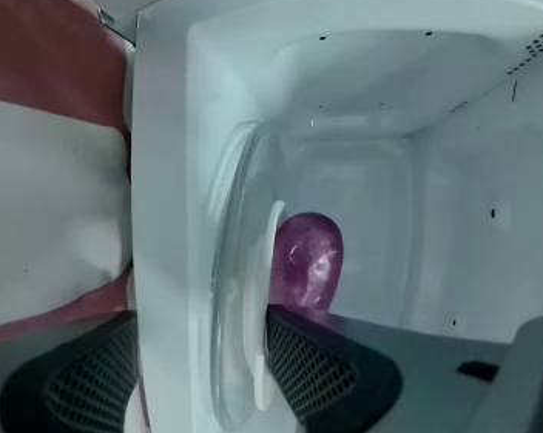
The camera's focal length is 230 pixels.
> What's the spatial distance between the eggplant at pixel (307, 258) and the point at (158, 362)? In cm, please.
9cm
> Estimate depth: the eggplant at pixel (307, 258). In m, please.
Roughly 0.13m from the viewpoint.
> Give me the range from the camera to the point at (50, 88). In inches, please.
Close to 2in.
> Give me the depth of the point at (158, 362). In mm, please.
Somewhere near 92mm.
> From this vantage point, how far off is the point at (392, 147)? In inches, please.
I'd say 12in.
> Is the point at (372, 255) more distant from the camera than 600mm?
nope
